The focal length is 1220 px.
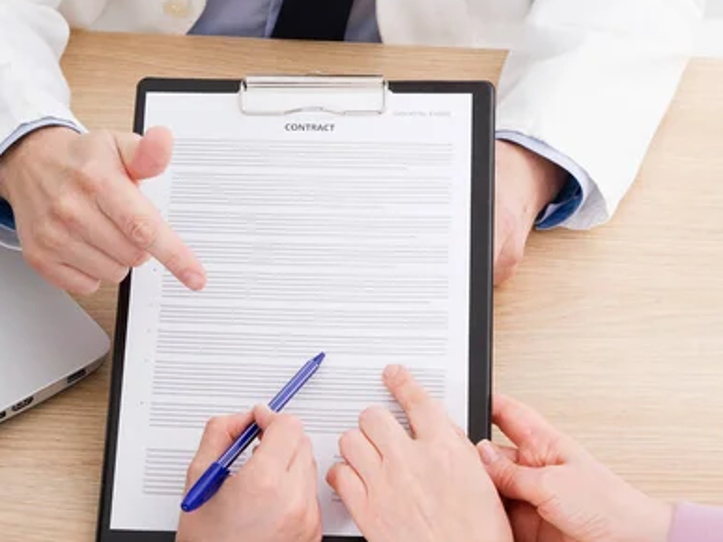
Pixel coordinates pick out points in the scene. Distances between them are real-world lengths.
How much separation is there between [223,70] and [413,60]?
0.55 ft

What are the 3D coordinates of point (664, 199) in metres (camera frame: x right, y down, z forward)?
(0.24, -0.06, 0.99)

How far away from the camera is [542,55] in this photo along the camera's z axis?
1048mm

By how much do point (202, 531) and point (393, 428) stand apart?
14cm

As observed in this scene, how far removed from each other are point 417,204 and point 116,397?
244 mm

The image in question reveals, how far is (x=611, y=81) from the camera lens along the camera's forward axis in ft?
3.30

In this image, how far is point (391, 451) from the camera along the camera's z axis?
782 mm

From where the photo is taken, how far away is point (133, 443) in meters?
0.81

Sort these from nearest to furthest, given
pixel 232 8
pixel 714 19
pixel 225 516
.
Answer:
pixel 225 516, pixel 232 8, pixel 714 19

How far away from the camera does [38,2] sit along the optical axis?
42.3 inches

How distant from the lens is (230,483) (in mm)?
770

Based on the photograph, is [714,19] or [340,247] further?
[714,19]

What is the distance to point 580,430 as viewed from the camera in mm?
865

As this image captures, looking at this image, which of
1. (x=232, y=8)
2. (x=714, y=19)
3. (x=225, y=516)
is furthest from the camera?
(x=714, y=19)

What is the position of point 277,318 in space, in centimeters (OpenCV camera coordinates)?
(-6, 3, 83)

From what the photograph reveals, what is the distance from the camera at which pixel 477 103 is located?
86 centimetres

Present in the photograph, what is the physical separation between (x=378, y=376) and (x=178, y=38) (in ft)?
1.41

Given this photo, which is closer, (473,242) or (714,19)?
(473,242)

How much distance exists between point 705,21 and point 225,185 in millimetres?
1355

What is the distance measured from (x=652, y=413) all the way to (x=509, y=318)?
0.12m

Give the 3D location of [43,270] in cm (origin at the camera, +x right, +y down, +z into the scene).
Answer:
(-23, 0, 87)

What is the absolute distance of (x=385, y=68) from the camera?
1.07 metres
